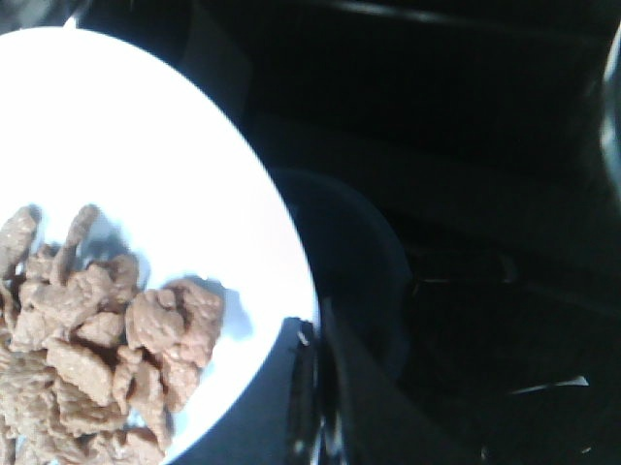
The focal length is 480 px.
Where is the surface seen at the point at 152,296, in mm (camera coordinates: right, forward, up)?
(-45, 139, -22)

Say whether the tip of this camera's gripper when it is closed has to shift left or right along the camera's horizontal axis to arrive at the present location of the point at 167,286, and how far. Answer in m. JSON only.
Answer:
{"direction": "left", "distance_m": 0.045}

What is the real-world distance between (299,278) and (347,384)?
0.036 meters

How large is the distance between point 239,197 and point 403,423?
0.227 ft

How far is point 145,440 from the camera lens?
14.5cm

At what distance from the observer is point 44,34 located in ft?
0.418

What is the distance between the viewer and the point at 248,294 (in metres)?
0.129

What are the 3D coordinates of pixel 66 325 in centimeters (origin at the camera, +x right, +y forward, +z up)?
(-7.2, 14.4, -3.1)

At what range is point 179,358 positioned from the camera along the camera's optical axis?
137 millimetres

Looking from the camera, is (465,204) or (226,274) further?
(465,204)

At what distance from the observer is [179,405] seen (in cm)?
14.2

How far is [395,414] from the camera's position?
72 mm

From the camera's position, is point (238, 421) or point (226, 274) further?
point (226, 274)

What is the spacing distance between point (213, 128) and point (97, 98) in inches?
1.63

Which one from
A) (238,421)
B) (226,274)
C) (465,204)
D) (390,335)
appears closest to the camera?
(238,421)

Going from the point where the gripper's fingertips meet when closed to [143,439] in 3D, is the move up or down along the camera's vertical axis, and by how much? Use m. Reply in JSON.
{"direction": "down", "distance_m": 0.034}

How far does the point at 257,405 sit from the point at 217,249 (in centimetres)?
6.2

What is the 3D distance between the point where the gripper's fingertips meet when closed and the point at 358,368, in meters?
0.031

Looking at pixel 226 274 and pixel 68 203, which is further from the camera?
pixel 68 203

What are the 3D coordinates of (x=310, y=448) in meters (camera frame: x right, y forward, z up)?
(0.000, 0.071, -0.034)

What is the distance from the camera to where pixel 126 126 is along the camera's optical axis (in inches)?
5.30

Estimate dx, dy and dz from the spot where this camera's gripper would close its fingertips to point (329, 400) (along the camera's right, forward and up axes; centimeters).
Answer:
(0.1, -2.8, -0.1)

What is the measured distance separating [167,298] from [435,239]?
0.114 m

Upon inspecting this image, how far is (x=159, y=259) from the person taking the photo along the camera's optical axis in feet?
0.473

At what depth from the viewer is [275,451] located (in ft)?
0.209

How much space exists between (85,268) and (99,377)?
0.108ft

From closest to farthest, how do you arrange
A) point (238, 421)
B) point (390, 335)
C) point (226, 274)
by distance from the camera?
point (238, 421) < point (226, 274) < point (390, 335)
